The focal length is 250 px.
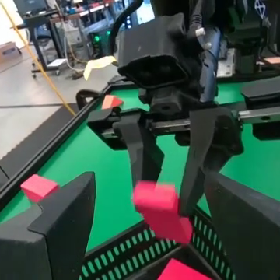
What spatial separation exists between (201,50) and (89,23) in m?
5.228

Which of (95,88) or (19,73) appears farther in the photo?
(19,73)

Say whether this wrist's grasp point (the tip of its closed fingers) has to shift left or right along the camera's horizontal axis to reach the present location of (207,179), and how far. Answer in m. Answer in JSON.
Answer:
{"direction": "right", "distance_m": 0.023}

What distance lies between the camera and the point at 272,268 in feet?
0.216

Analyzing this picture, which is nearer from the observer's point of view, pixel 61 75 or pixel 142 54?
pixel 142 54

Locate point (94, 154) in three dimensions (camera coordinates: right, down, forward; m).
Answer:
(-0.088, 0.027, 0.479)

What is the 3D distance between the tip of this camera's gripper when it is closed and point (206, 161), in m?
0.099

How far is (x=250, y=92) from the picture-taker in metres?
0.183

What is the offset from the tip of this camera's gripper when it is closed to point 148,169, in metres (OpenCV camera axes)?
(0.002, 0.006, 0.111)

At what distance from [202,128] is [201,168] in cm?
3.1

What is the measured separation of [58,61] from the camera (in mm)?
4493

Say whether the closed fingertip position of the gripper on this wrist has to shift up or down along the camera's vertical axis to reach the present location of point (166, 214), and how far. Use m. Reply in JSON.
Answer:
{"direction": "down", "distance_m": 0.034}

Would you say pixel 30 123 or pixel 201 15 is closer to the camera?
pixel 201 15

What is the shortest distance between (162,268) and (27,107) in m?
3.387

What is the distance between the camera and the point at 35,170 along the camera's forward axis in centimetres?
45.9

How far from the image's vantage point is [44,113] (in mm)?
2950

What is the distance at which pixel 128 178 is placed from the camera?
0.401 meters

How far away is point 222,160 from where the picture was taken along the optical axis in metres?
0.214

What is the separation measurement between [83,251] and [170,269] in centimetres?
18.6

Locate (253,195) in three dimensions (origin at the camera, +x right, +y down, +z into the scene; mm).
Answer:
(36, 18, 82)

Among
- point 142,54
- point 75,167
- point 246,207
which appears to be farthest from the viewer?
point 75,167

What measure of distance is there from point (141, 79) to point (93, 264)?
0.176 meters

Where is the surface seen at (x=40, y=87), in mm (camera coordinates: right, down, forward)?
(-1572, -831, 3909)

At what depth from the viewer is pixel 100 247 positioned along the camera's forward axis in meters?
0.235

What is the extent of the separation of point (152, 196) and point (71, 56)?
16.375 feet

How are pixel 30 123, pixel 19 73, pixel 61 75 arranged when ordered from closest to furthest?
1. pixel 30 123
2. pixel 61 75
3. pixel 19 73

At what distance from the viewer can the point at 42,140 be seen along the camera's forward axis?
239.2cm
